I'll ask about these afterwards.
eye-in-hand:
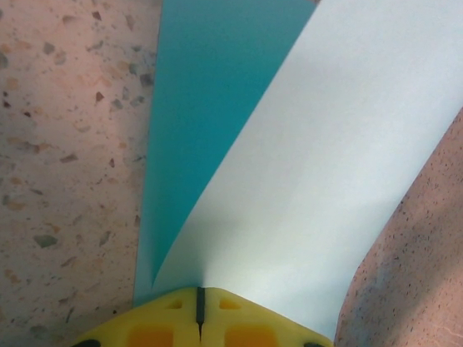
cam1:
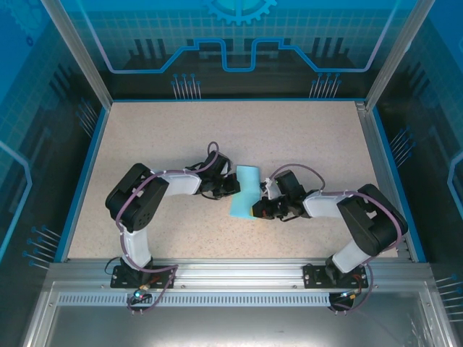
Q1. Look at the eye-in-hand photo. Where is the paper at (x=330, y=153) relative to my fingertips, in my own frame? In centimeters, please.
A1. right 4.7, up 3.0, forward 4.5

